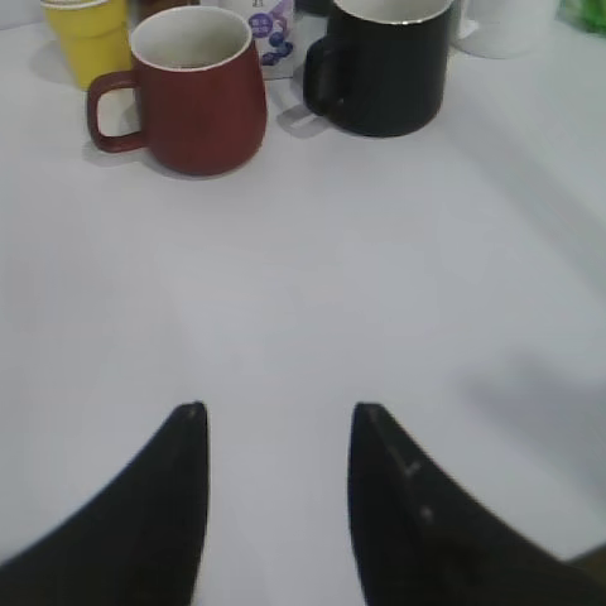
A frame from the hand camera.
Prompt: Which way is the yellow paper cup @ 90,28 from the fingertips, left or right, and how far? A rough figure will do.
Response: Roughly 0.13 meters left for the yellow paper cup @ 90,28.

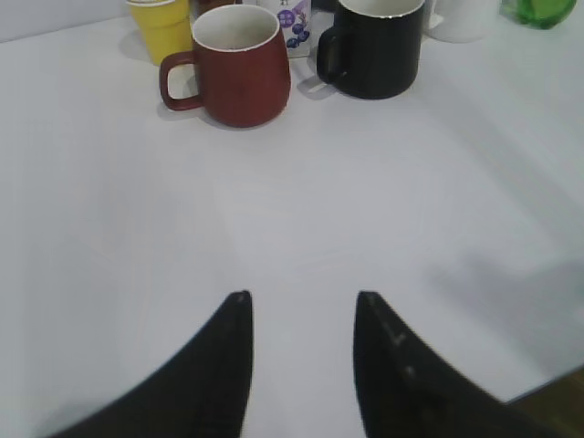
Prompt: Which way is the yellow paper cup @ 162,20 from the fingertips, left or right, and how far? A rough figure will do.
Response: Roughly 0.13 meters left for the yellow paper cup @ 162,20.

